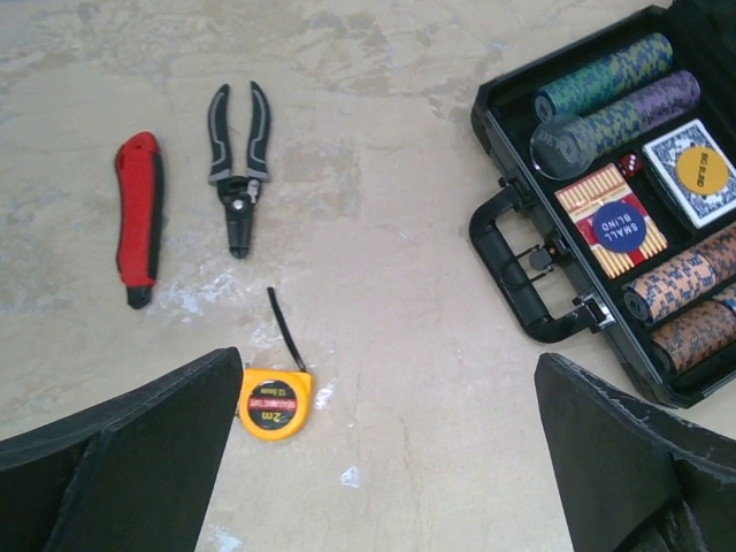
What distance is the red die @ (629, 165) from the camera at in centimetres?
It's about 43.8 centimetres away.

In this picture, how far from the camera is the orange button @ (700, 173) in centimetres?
Looks like 43.2 centimetres.

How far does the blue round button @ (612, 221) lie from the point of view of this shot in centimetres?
42.1 centimetres from the camera.

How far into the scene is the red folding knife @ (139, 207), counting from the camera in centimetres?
45.9 centimetres or so.

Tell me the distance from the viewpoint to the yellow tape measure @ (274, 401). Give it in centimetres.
I'd estimate 41.2 centimetres.

